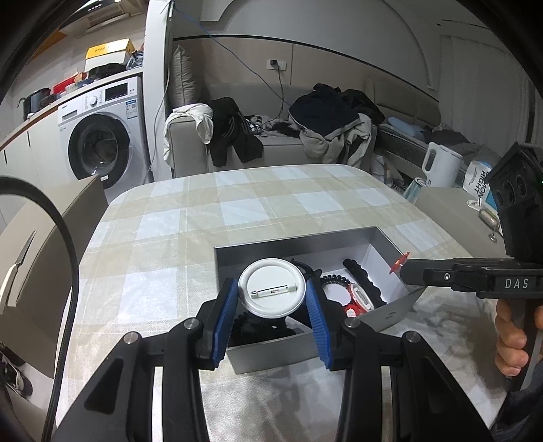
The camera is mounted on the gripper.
depth of the grey box at <384, 238>
(in millimetres) Approx. 215 mm
Say which is more distant from the camera: the surface at <216, 184> or the surface at <356, 154>. The surface at <356, 154>
Find the distance between the surface at <247, 116> and the grey box at <384, 238>. (in millimetres) Approx. 1392 mm
i need the depth for the surface at <231, 148>
(in millimetres) Approx. 1022 mm
